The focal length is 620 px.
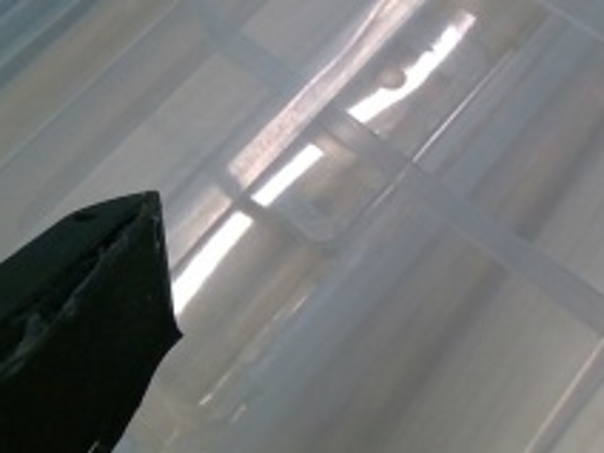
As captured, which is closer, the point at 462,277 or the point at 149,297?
the point at 149,297

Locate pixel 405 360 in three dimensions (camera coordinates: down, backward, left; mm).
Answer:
(59, -275, -47)

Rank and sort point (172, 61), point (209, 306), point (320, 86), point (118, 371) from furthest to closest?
point (172, 61) > point (320, 86) > point (209, 306) > point (118, 371)

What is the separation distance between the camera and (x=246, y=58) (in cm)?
34.1

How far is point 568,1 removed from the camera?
0.314 metres

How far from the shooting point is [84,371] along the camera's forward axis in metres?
0.078

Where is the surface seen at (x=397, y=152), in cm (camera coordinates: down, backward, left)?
(-3.7, -30.7, -4.8)

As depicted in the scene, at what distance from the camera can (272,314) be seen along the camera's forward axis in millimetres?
294

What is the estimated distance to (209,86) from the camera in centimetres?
34.0

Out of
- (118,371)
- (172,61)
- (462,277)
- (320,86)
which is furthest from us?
(172,61)

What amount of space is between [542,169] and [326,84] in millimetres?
121

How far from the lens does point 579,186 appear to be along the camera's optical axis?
0.926 ft

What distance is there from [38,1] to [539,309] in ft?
1.072

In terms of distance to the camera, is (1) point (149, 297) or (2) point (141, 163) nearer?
(1) point (149, 297)

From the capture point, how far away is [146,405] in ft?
0.961

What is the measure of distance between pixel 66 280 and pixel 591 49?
0.306m

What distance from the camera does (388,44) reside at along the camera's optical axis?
0.327m

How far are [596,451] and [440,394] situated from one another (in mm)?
69

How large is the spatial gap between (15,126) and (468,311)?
0.837 feet

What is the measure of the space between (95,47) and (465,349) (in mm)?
258

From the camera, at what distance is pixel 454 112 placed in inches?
12.12

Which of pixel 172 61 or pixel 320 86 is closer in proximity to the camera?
pixel 320 86

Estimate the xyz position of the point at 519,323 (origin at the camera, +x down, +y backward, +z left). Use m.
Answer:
(0.044, -0.269, -0.098)
